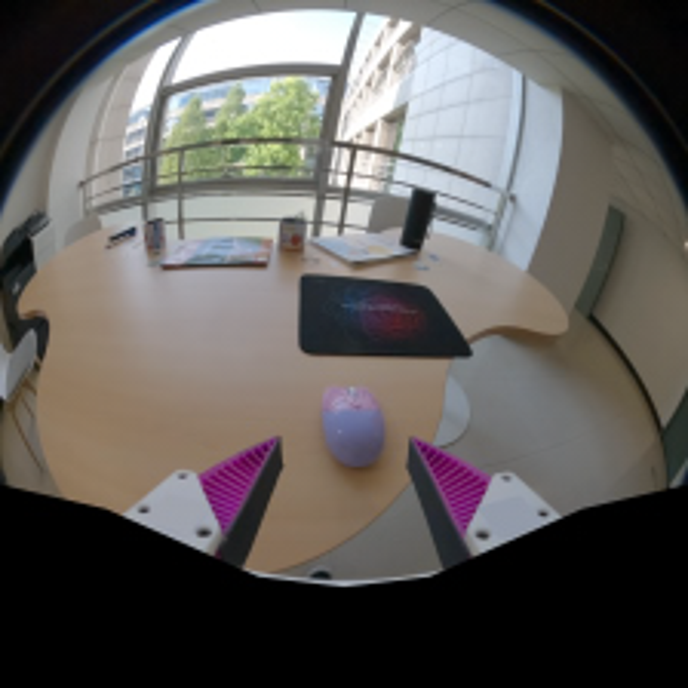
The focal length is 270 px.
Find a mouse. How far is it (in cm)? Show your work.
Position in the image: (351, 419)
Edge pixels: (324, 426), (382, 426)
Size in the image = 382 - 324 = 58 px
True size ≈ 5.9 cm
Depth = focal length · true size / size in the image = 270 · 5.9 / 58 = 27.5 cm
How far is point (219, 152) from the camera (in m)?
1.419
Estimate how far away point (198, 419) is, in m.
0.261
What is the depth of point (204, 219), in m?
1.732
